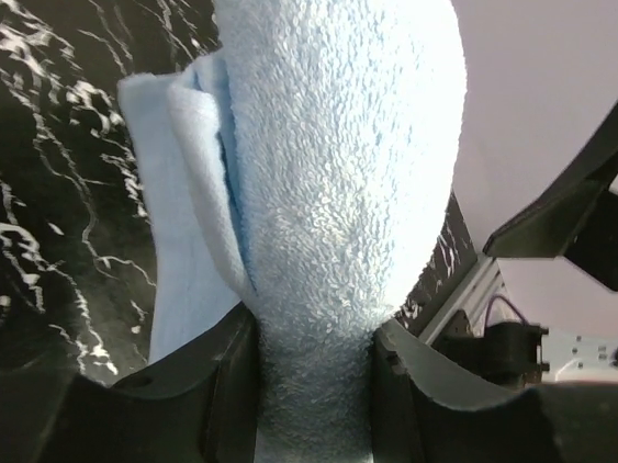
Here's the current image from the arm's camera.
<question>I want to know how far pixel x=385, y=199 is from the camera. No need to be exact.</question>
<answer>Maybe 4 inches.</answer>
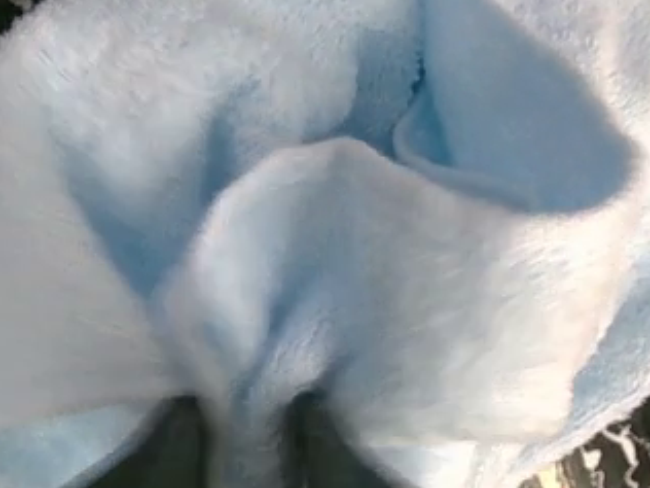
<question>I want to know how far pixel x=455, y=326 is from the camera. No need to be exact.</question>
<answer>Maybe 5 inches.</answer>
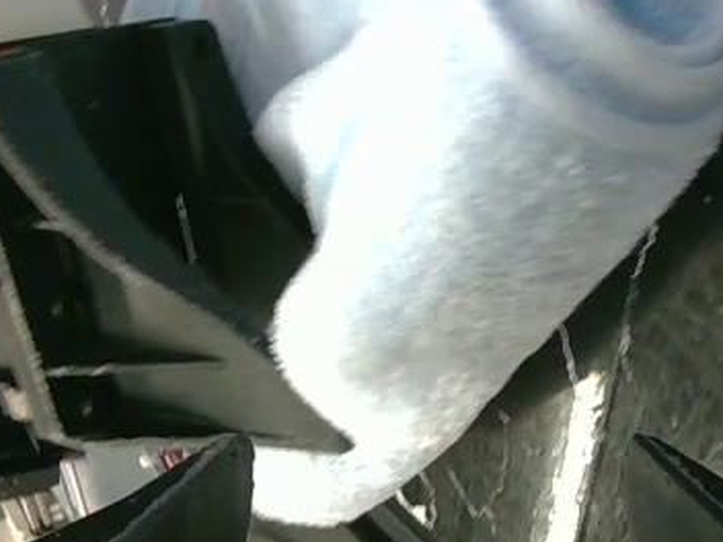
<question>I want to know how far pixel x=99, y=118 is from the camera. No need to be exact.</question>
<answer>Maybe 9 inches.</answer>
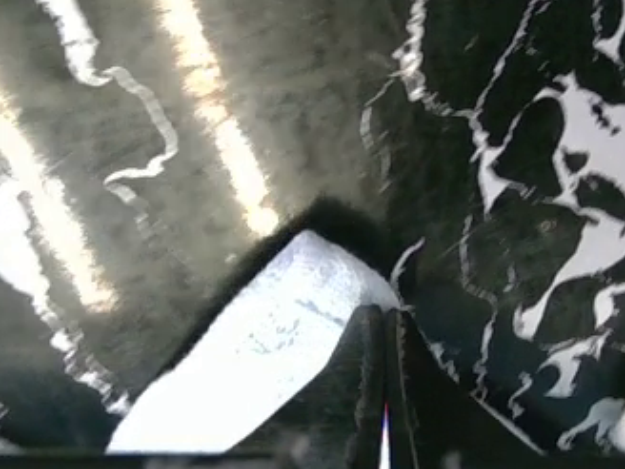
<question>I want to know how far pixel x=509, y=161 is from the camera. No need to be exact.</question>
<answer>Maybe 5 inches.</answer>
